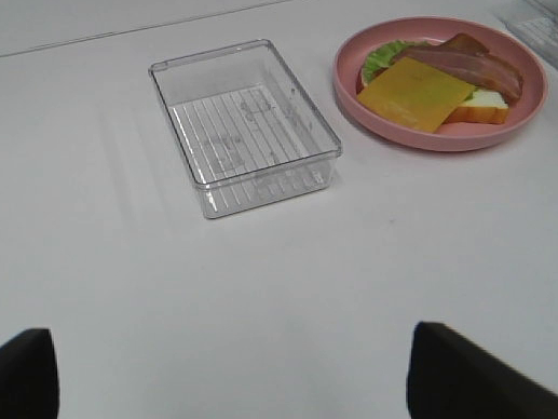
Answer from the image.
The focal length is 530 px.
the depth at the pink plate seen at (452, 137)?
I'd say 492 millimetres.
the depth at the cheese seen at (413, 95)?
I'd say 532 millimetres.
How wide is the cheese seen at (413, 95), for grasping purposes?
Something like 82 millimetres.
